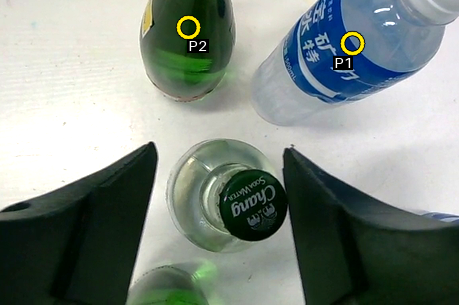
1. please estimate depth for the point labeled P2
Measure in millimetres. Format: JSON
{"value_mm": 164}
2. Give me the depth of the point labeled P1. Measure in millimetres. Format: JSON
{"value_mm": 146}
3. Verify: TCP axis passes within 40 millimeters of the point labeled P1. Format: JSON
{"value": false}
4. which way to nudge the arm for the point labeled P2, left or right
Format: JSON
{"value": "left"}
